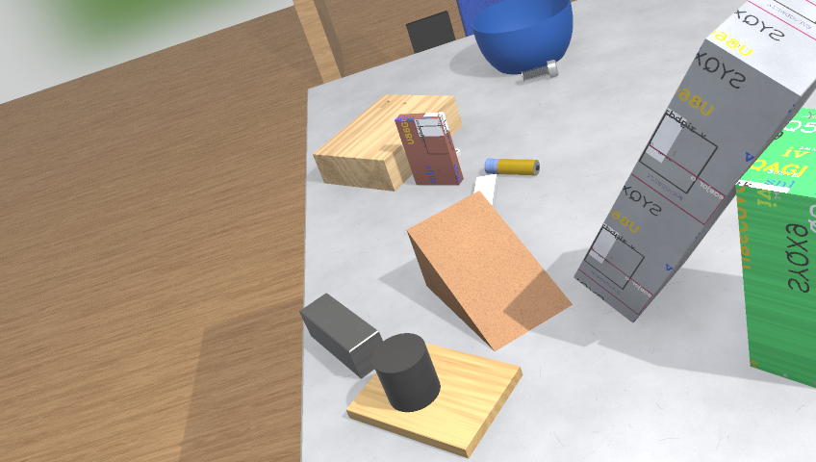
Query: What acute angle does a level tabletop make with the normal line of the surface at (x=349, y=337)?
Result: 90°
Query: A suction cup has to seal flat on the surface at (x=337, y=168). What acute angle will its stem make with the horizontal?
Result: 0°
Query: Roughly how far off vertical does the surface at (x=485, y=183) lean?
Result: 90°
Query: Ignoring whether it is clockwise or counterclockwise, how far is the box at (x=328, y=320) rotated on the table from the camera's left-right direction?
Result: 54°
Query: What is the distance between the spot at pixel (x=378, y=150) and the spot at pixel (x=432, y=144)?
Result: 6.8 cm
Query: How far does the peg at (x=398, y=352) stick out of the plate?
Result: 3.5 cm
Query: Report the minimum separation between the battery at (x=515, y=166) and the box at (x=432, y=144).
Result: 2.2 cm
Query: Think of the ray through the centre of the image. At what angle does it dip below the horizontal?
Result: 31°
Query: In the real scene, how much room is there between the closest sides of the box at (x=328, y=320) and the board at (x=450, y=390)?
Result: 0.5 cm
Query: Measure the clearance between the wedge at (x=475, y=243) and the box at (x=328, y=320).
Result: 5.9 cm
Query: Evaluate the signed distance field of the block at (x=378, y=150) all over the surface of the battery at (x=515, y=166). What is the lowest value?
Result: 8.2 cm
